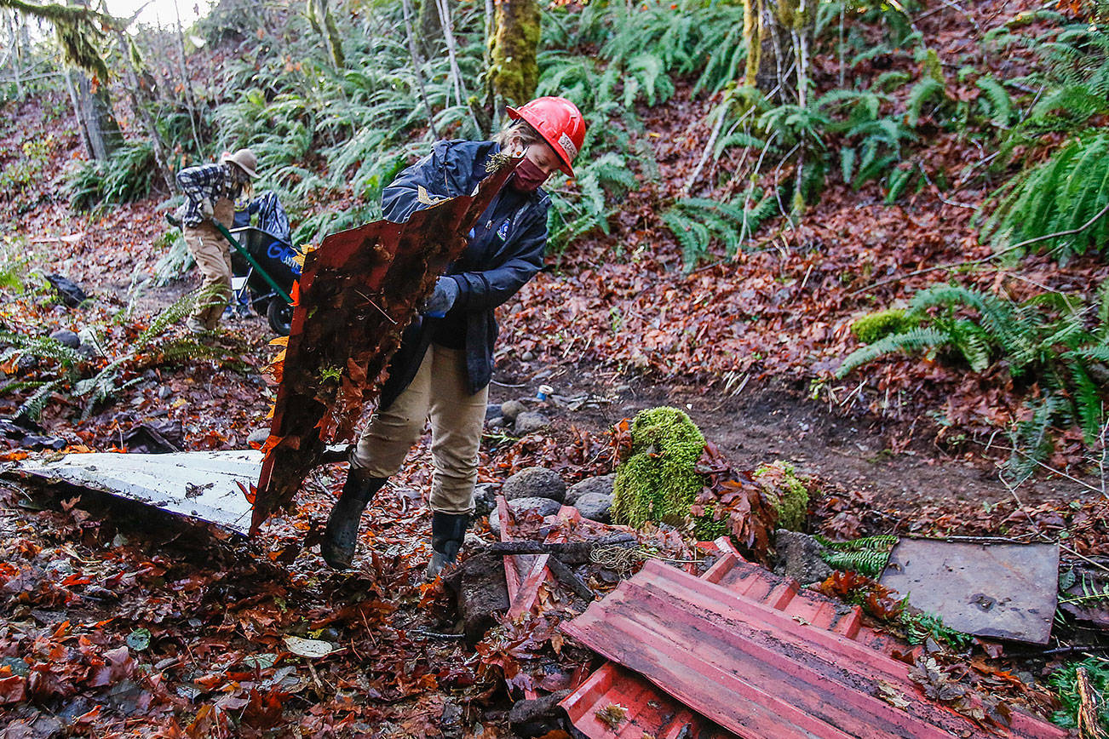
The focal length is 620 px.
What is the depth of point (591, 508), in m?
4.535
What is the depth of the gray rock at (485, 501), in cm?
468.4
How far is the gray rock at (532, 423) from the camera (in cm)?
607.0
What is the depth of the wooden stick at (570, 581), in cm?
297.3
